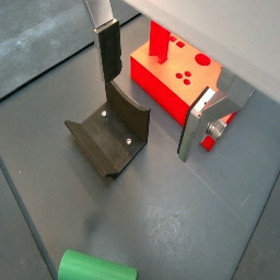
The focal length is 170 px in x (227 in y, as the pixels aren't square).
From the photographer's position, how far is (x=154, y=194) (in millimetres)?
296

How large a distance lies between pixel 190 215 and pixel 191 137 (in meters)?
0.196

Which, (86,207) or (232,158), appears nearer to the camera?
(86,207)

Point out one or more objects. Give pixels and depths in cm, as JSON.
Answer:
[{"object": "dark fixture", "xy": [111, 137], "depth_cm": 33.8}, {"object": "red board", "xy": [175, 79], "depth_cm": 35.6}]

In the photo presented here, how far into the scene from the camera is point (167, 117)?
0.372 meters

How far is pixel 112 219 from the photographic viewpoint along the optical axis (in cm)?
27.6

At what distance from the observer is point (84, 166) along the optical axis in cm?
31.7

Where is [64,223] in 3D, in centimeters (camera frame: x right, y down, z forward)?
(-11.7, 10.1, 27.2)

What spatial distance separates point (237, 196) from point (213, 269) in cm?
10.6

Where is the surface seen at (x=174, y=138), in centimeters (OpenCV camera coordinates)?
(7.7, -0.2, 34.9)

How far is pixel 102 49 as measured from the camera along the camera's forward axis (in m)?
0.149

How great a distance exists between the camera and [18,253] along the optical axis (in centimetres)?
22.8

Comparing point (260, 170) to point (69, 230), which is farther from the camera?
point (260, 170)

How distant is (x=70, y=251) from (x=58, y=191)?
0.296ft

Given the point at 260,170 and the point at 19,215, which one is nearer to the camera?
the point at 19,215

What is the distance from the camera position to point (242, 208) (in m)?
0.287

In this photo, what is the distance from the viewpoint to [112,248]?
0.257 m

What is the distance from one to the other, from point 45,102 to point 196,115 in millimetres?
377
